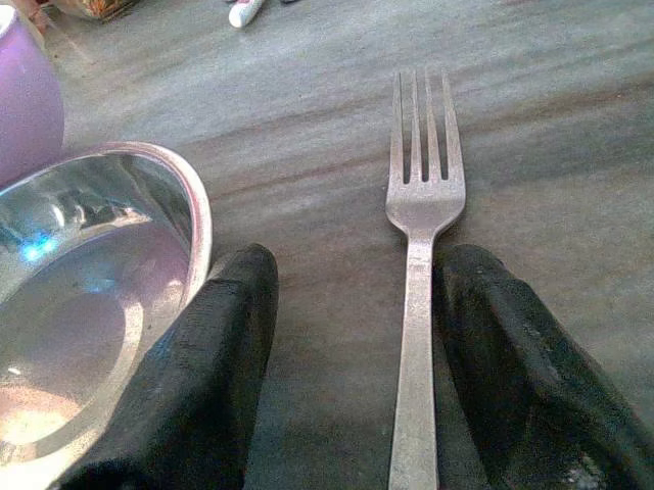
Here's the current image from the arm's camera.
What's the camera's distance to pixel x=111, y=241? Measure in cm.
Pixel x=111, y=241 sits about 15.0 cm away.
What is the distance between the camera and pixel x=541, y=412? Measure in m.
Close to 0.059 m.
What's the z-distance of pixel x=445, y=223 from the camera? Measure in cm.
I'd estimate 10.7 cm.
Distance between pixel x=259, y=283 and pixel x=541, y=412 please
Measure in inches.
2.4 in
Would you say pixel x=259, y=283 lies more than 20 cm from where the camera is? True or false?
false
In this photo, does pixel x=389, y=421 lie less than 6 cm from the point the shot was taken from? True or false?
false
